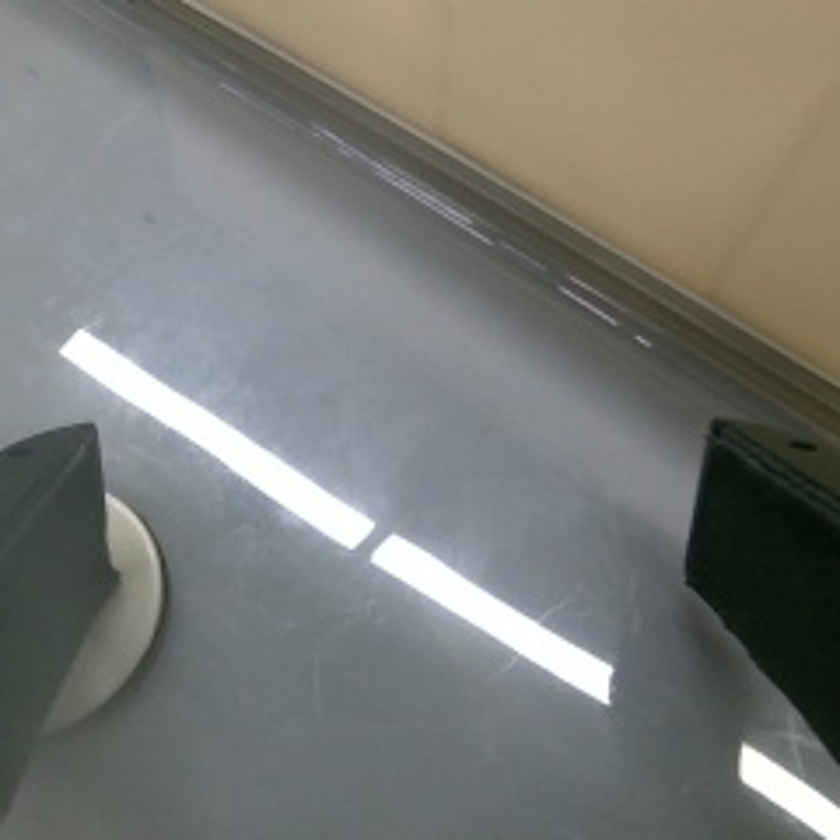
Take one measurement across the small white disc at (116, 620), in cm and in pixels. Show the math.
Real size ≈ 2.6 cm
Edges: (92, 713), (142, 524)
Apparent size = sqrt((142 - 92)^2 + (713 - 524)^2) = 196 px
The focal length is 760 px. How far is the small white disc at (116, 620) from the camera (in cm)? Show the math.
Distance from the camera = focal length * real size / apparent size = 760 * 2.6 / 196 = 10.1 cm
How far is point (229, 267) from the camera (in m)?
0.137
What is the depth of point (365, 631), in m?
0.105
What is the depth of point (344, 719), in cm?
9.9
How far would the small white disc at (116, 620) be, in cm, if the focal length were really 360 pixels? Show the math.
Distance from the camera = focal length * real size / apparent size = 360 * 2.6 / 196 = 4.8 cm
